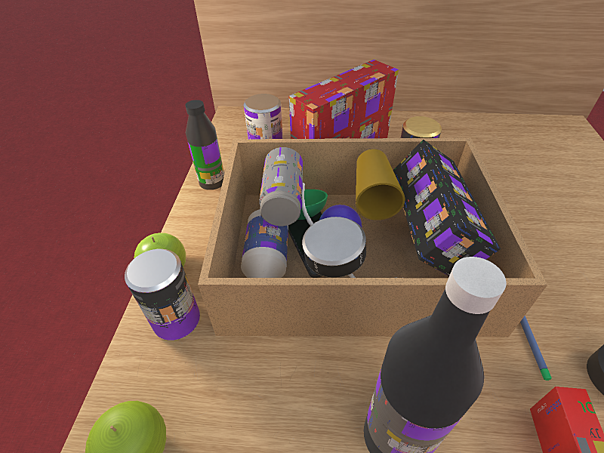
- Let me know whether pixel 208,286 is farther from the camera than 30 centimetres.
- Yep.
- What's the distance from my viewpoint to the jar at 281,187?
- 55.5 centimetres.
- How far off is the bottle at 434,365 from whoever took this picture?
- 27.2 centimetres.
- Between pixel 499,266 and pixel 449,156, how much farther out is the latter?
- 13.3 centimetres.
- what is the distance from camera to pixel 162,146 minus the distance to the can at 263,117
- 146.1 centimetres.
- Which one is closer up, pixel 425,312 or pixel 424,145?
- Pixel 425,312.
